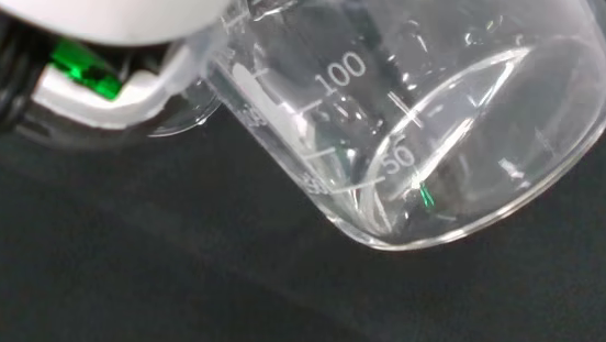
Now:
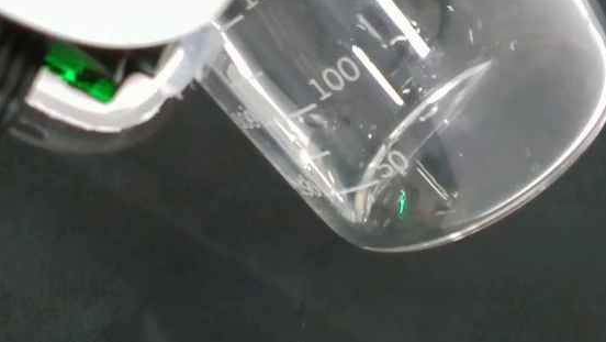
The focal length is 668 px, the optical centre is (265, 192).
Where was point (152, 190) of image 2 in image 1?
[226, 247]
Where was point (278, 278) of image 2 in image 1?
[374, 328]
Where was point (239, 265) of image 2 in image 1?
[328, 316]
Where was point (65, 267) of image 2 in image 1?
[145, 333]
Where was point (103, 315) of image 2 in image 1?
out of view
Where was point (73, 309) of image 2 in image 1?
out of view
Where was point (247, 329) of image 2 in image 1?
out of view
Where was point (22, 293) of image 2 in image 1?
out of view
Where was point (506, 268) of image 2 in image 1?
out of view
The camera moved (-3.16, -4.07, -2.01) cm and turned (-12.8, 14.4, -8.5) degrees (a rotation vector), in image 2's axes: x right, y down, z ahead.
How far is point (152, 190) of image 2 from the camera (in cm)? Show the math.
In image 1: (226, 247)
Lens distortion: small
Corrected for the turn = (226, 247) rotated by (12.8, -14.4, 8.5) degrees = (53, 76)
Shift in y = 76 − 190 = -114 px
Pixels from centre = 76 − 192 = -116 px
Depth = (focal length × move down − pixels from centre × move ahead) / shift = (668 × (-4.07) − (-116) × (-2.01)) / (-114) = (-2718.76 − 233.16) / (-114) = -2951.92 / (-114) = 25.9 cm
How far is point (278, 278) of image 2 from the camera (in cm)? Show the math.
In image 1: (374, 328)
Lens distortion: small
Corrected for the turn = (374, 328) rotated by (12.8, -14.4, 8.5) degrees = (195, 178)
Shift in y = 178 − 278 = -100 px
Pixels from centre = 178 − 192 = -14 px
Depth = (focal length × move down − pixels from centre × move ahead) / shift = (668 × (-4.07) − (-14) × (-2.01)) / (-100) = (-2718.76 − 28.14) / (-100) = -2746.9 / (-100) = 27.5 cm
